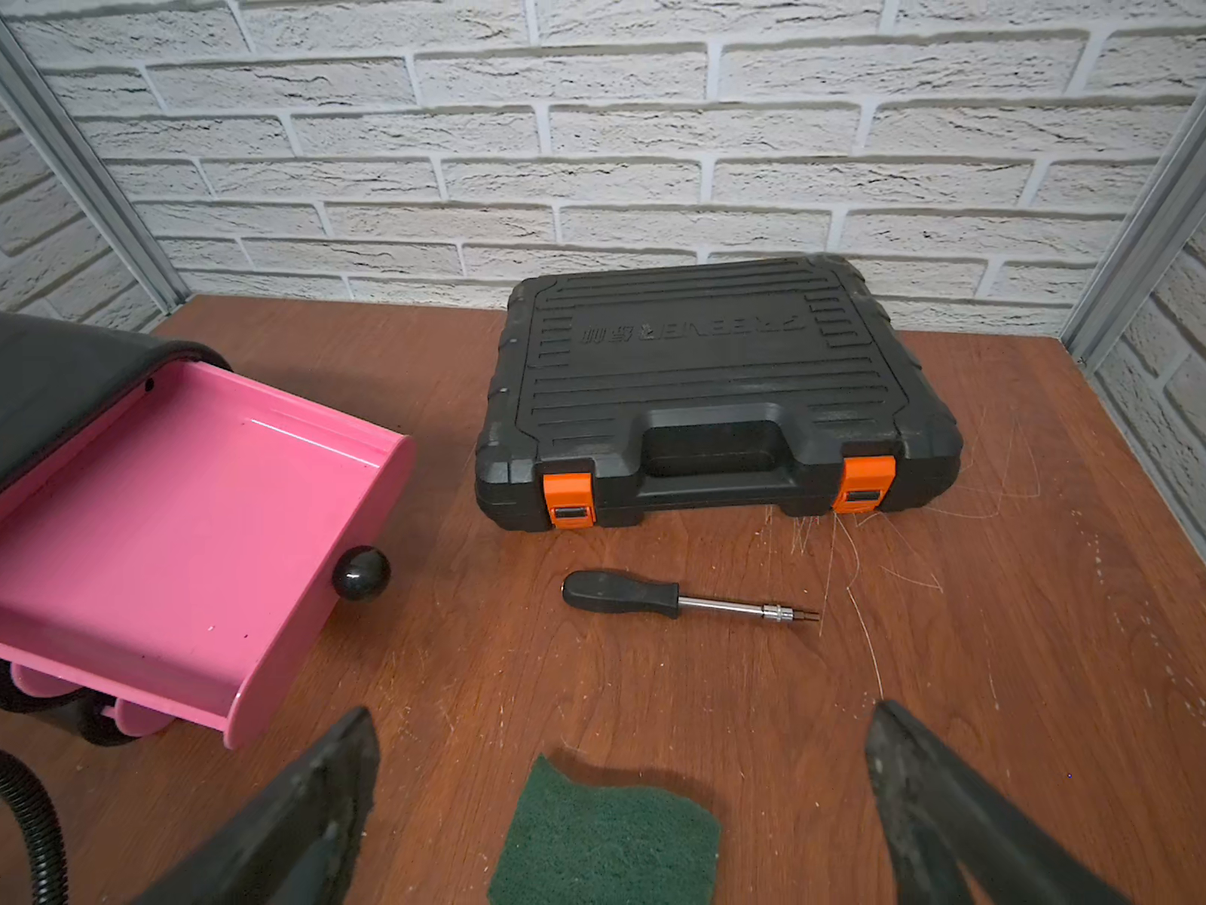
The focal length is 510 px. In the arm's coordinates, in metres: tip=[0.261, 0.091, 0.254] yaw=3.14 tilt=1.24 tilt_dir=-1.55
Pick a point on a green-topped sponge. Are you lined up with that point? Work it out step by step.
Green-topped sponge: pixel (606, 838)
Spot straight below the gripper: (652, 895)
Error right in the picture ≈ -0.024 m
Error up in the picture ≈ 0.021 m
Picture right, in the arm's axes = (cos(yaw), sin(yaw)) = (cos(3.14), sin(3.14)) = (-1.000, 0.002)
Picture up, in the arm's axes = (-sin(yaw), cos(yaw)) = (-0.002, -1.000)
Move = error right × picture right + error up × picture up = -0.024 × (-1.000, 0.002) + 0.021 × (-0.002, -1.000) = (0.024, -0.021) m
Target = tip + move = (0.261, 0.091) + (0.024, -0.021) = (0.285, 0.070) m
Length of the move = √(0.024² + (-0.021)²) = 0.032 m
Lined up (within 0.02 m)? 0.032 ≥ 0.02, so no
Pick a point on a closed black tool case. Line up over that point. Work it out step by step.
Closed black tool case: pixel (710, 393)
Spot straight below the gripper: (652, 895)
Error right in the picture ≈ 0.058 m
Error up in the picture ≈ 0.287 m
Picture right, in the arm's axes = (cos(yaw), sin(yaw)) = (cos(3.14), sin(3.14)) = (-1.000, 0.002)
Picture up, in the arm's axes = (-sin(yaw), cos(yaw)) = (-0.002, -1.000)
Move = error right × picture right + error up × picture up = 0.058 × (-1.000, 0.002) + 0.287 × (-0.002, -1.000) = (-0.059, -0.287) m
Target = tip + move = (0.261, 0.091) + (-0.059, -0.287) = (0.202, -0.196) m
Length of the move = √((-0.059)² + (-0.287)²) = 0.293 m
Already lined up (within 0.02 m)? 0.293 ≥ 0.02, so no
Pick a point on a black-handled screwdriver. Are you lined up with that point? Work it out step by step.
Black-handled screwdriver: pixel (678, 601)
Spot straight below the gripper: (652, 895)
Error right in the picture ≈ 0.024 m
Error up in the picture ≈ 0.153 m
Picture right, in the arm's axes = (cos(yaw), sin(yaw)) = (cos(3.14), sin(3.14)) = (-1.000, 0.002)
Picture up, in the arm's axes = (-sin(yaw), cos(yaw)) = (-0.002, -1.000)
Move = error right × picture right + error up × picture up = 0.024 × (-1.000, 0.002) + 0.153 × (-0.002, -1.000) = (-0.024, -0.153) m
Target = tip + move = (0.261, 0.091) + (-0.024, -0.153) = (0.237, -0.062) m
Length of the move = √((-0.024)² + (-0.153)²) = 0.155 m
Lined up (within 0.02 m)? 0.155 ≥ 0.02, so no
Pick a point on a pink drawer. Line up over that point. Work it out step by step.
Pink drawer: pixel (161, 533)
Spot straight below the gripper: (652, 895)
Error right in the picture ≈ -0.276 m
Error up in the picture ≈ 0.139 m
Picture right, in the arm's axes = (cos(yaw), sin(yaw)) = (cos(3.14), sin(3.14)) = (-1.000, 0.002)
Picture up, in the arm's axes = (-sin(yaw), cos(yaw)) = (-0.002, -1.000)
Move = error right × picture right + error up × picture up = -0.276 × (-1.000, 0.002) + 0.139 × (-0.002, -1.000) = (0.276, -0.140) m
Target = tip + move = (0.261, 0.091) + (0.276, -0.140) = (0.537, -0.049) m
Length of the move = √(0.276² + (-0.140)²) = 0.309 m
Already lined up (within 0.02 m)? 0.309 ≥ 0.02, so no
